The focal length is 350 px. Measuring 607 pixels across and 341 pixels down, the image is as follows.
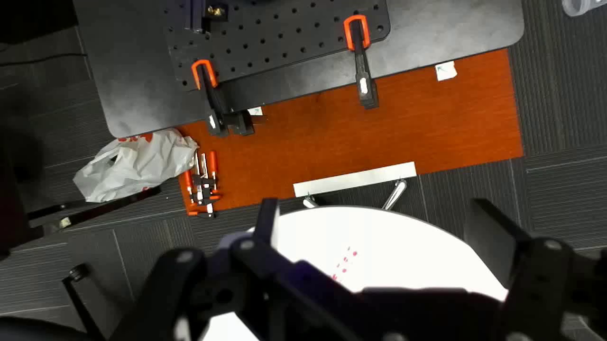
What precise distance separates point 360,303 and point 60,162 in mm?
1751

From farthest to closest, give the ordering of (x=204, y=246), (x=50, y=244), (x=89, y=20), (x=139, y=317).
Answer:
(x=50, y=244)
(x=204, y=246)
(x=89, y=20)
(x=139, y=317)

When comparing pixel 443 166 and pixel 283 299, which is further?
pixel 443 166

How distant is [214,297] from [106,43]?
55.4 cm

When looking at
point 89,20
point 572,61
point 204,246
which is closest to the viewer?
point 89,20

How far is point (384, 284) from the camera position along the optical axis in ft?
1.683

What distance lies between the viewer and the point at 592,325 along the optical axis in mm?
114

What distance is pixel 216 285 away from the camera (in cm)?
11.2

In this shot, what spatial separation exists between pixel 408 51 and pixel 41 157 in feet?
5.381

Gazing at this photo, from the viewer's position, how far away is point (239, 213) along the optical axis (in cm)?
135.9

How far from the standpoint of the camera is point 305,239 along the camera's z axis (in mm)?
522

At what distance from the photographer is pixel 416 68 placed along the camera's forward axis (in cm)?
46.4

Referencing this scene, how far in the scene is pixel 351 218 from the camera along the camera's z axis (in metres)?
0.505

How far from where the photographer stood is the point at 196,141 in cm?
135.7

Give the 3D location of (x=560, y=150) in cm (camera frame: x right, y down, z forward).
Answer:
(87.3, -7.4, 119.8)

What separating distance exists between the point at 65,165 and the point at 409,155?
141.1 cm

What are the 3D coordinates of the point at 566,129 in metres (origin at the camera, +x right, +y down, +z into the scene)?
(0.883, -0.144, 1.184)

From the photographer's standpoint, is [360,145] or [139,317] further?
[360,145]

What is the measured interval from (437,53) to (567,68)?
100.0cm

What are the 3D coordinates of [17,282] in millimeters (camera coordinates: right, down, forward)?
(-1337, 511, 1610)

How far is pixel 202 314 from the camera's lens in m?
0.111

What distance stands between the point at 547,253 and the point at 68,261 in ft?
6.097

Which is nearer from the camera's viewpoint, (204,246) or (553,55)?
(553,55)
